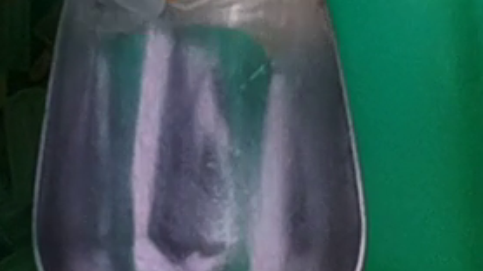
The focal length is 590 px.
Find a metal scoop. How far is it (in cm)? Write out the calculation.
Position in the image: (202, 218)
Edges: (38, 257), (364, 232)
Size in the image = √((364 - 38)² + (257 - 232)²) = 327 px
Real size ≈ 5.7 cm
Depth = focal length × real size / size in the image = 590 × 5.7 / 327 = 10.3 cm
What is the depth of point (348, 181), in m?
0.104
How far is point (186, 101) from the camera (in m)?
0.108
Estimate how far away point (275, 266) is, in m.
0.100
